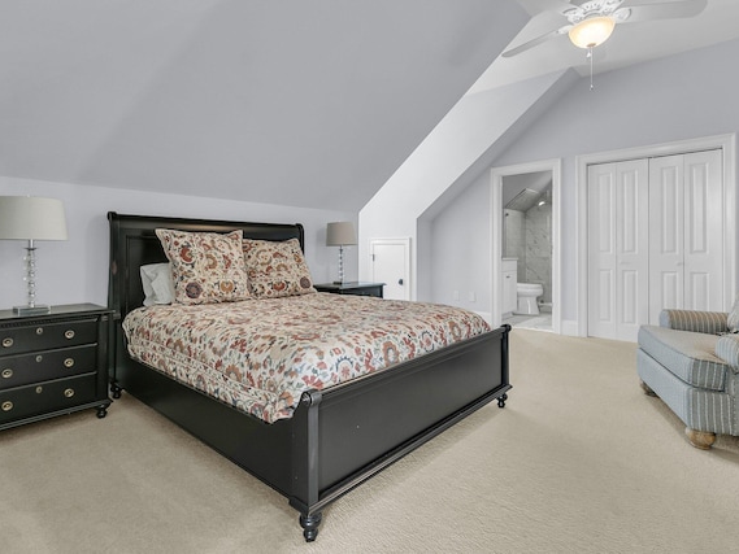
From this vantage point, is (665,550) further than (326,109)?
No

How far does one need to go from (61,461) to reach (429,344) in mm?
1868

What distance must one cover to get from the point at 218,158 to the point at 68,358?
175cm

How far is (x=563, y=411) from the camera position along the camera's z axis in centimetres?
255

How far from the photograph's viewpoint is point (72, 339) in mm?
2493

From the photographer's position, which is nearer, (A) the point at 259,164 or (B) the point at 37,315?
(B) the point at 37,315

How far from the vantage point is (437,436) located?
87.0 inches

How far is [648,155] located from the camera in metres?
4.20

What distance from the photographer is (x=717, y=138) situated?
3806mm

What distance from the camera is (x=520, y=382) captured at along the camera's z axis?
10.3ft

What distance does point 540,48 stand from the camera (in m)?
3.89

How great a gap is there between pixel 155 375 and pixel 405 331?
1.48 meters

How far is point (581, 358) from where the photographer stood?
377 cm

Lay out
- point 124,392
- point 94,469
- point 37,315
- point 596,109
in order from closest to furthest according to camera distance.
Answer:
point 94,469
point 37,315
point 124,392
point 596,109

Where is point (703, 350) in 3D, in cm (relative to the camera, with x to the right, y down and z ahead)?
(178, 39, 214)

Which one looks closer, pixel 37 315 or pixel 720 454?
pixel 720 454

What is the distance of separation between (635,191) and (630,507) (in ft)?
12.3

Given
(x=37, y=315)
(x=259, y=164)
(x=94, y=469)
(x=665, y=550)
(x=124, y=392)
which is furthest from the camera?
(x=259, y=164)

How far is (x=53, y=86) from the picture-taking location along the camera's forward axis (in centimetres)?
234

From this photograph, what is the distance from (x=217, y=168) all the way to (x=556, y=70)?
142 inches

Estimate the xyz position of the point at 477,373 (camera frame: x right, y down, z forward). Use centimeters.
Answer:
(64, 57, 243)

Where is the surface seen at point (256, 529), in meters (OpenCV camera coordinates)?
(-0.41, 0.92, 1.52)

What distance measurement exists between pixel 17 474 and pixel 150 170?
2.09 meters
